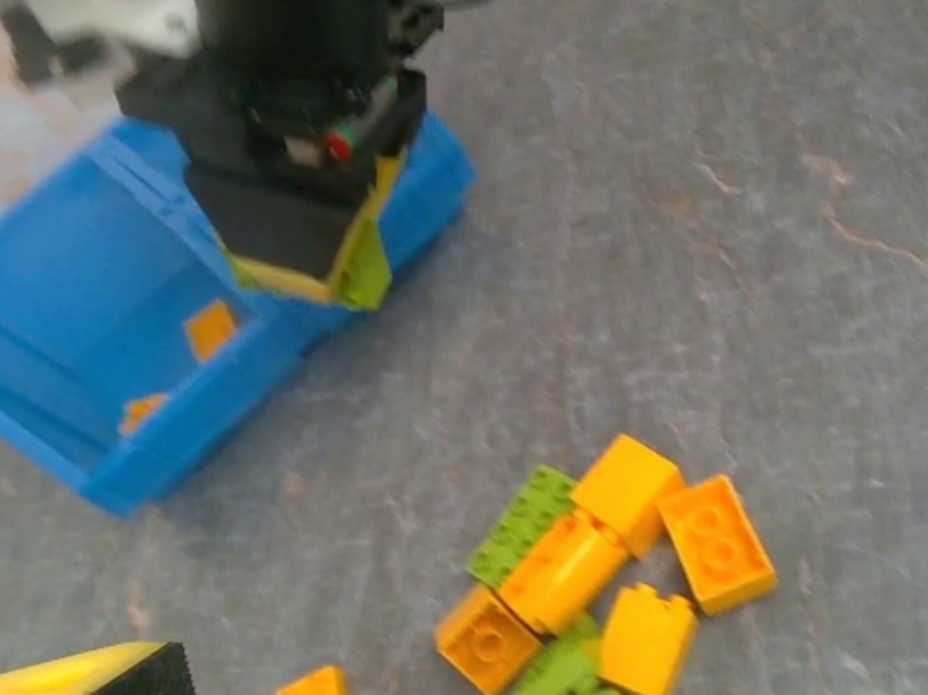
Q1. Suppose someone exchanges the positions of the orange two-hole brick at (729, 569) and the green brick at (544, 497); where would the green brick at (544, 497) sit relative to the orange two-hole brick at (729, 569) in the photo, left or right?
A1. right

Q2. If someone said the orange two-hole brick at (729, 569) is to the right of the green brick at (544, 497) in this photo, would they be right?
A2. yes

